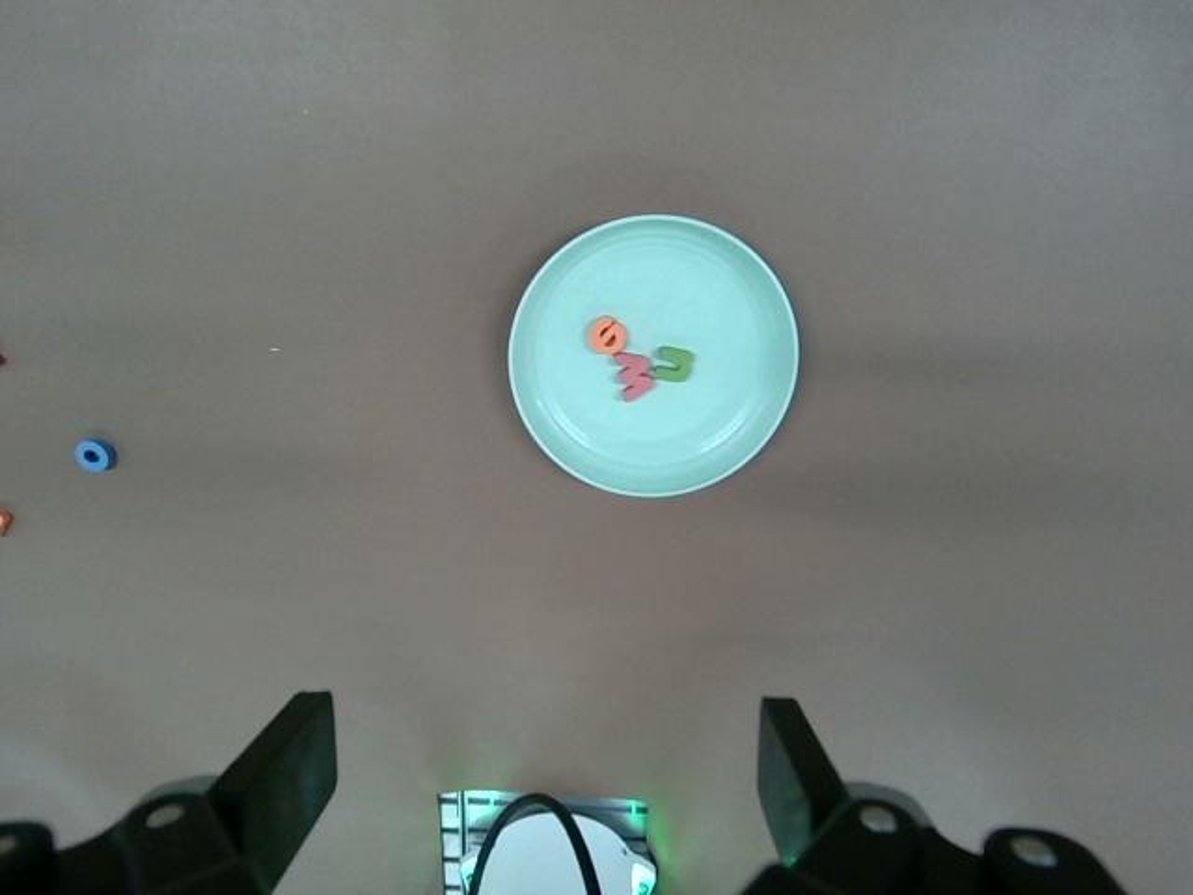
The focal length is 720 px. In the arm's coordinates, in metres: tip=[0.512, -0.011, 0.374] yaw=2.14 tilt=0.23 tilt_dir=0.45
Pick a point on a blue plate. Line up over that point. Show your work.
Blue plate: pixel (685, 288)
Going straight down, the gripper lands at: (593, 357)
Gap right in the image ≈ 0.063 m
Gap up in the image ≈ 0.048 m
Image right, in the arm's axes = (cos(yaw), sin(yaw)) = (cos(2.14), sin(2.14)) = (-0.539, 0.842)
Image up, in the arm's axes = (-sin(yaw), cos(yaw)) = (-0.842, -0.539)
Move = gap right × image right + gap up × image up = 0.063 × (-0.539, 0.842) + 0.048 × (-0.842, -0.539) = (-0.074, 0.027) m
Target = tip + move = (0.512, -0.011) + (-0.074, 0.027) = (0.438, 0.016) m
Distance to move = √((-0.074)² + 0.027²) = 0.079 m
Lined up already (within 0.02 m)? 0.079 ≥ 0.02, so no
